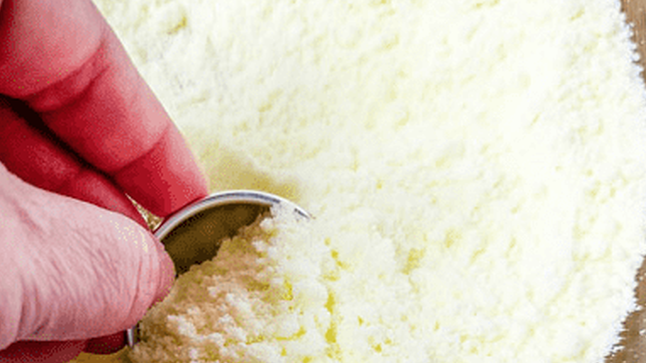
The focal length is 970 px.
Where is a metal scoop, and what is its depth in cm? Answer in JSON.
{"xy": [211, 228], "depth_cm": 15.2}
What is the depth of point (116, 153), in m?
0.145
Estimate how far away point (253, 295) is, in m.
0.141
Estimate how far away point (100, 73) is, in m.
0.135
